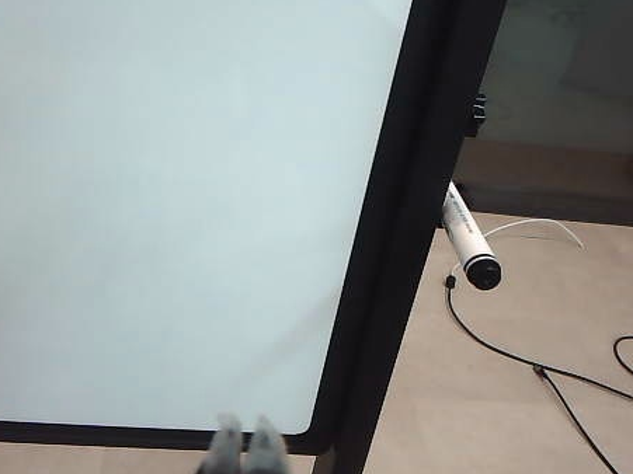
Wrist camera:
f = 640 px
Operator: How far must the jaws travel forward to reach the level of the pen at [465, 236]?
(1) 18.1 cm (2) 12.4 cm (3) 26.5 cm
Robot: 1
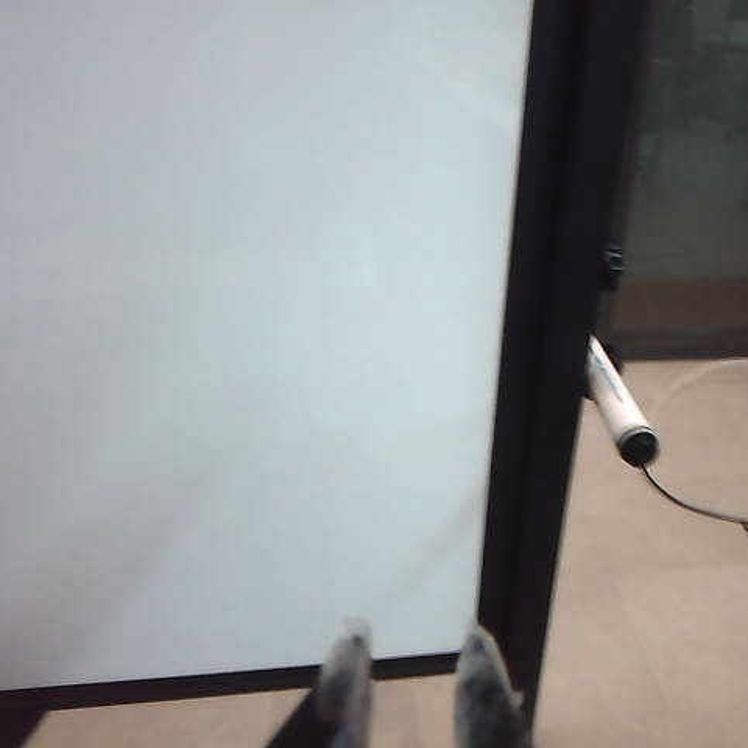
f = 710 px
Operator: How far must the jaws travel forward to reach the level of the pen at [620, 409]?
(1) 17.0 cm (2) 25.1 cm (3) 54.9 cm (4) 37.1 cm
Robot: 1
